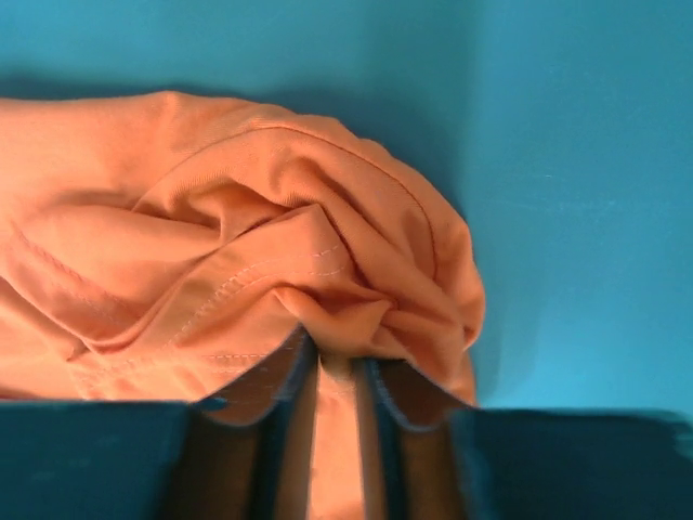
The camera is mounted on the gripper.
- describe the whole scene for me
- A rumpled orange piece of fabric, likely a garment, lies on a plain blue surface with visible folds and stitched seams. The gripper's two dark fingers come in from the bottom edge, with their tips over the cloth. The blue surface to the right and along the top is clear.
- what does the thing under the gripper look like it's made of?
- Soft woven or knit fabric
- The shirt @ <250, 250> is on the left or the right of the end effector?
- Left
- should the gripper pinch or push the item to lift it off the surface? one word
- Pinch
